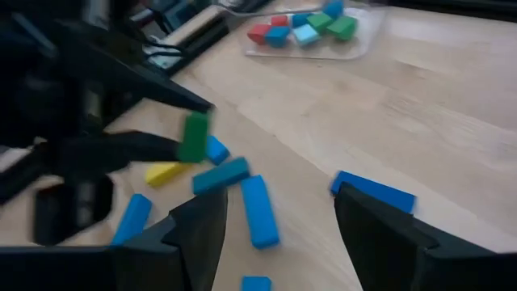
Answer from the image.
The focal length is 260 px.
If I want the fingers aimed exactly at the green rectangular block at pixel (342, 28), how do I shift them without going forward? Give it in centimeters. right 11.2 centimeters, up 8.6 centimeters
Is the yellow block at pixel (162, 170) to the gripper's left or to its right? left
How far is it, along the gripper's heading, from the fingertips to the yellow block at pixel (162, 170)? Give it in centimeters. 22.2 centimeters
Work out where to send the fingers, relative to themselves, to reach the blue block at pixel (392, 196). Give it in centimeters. right 10.6 centimeters, down 6.6 centimeters, forward 10.5 centimeters
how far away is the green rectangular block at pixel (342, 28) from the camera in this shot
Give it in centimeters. 39.1 centimeters
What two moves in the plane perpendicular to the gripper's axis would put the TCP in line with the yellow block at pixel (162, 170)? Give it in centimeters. left 14.2 centimeters, down 9.7 centimeters
